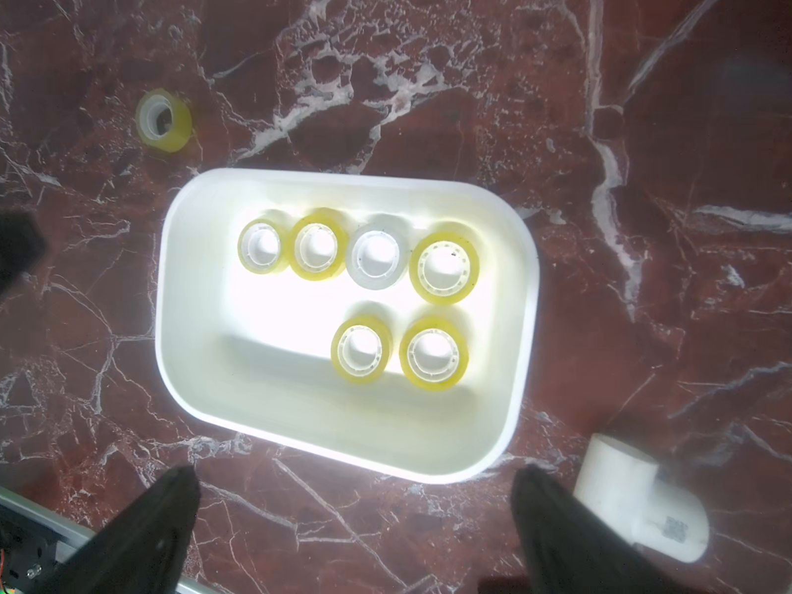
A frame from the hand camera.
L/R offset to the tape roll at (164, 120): Left by 17.8 centimetres.
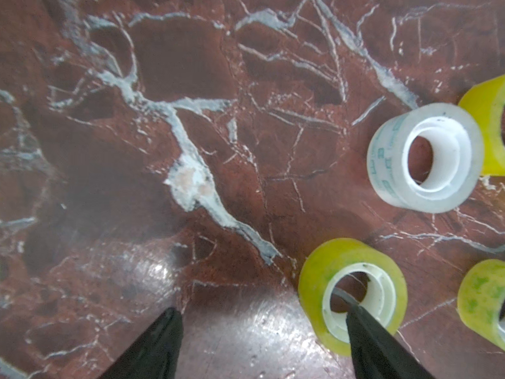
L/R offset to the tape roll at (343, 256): Right by 3.6 centimetres.
